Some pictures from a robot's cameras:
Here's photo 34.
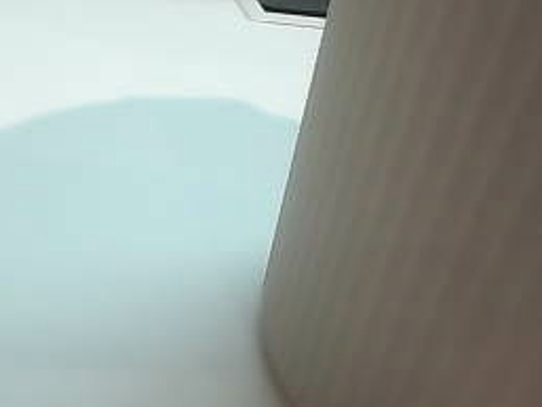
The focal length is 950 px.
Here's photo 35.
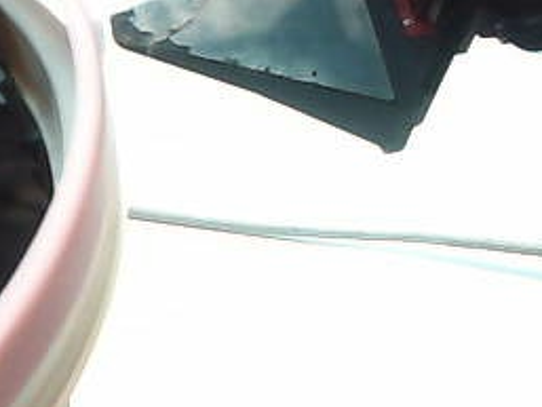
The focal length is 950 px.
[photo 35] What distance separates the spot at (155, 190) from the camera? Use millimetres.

579 millimetres

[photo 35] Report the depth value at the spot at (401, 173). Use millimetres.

600 millimetres

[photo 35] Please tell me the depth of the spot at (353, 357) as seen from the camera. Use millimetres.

496 millimetres

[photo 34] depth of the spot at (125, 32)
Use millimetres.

568 millimetres

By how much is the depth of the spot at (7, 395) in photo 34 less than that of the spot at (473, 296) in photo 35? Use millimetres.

234 millimetres

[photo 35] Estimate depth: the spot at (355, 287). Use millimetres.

531 millimetres

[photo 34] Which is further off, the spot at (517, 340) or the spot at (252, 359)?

The spot at (252, 359)

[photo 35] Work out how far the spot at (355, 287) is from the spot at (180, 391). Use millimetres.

117 millimetres

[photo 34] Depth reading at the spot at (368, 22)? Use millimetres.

255 millimetres

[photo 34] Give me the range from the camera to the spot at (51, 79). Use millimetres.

493 millimetres

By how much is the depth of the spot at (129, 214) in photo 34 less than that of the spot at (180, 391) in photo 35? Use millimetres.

69 millimetres

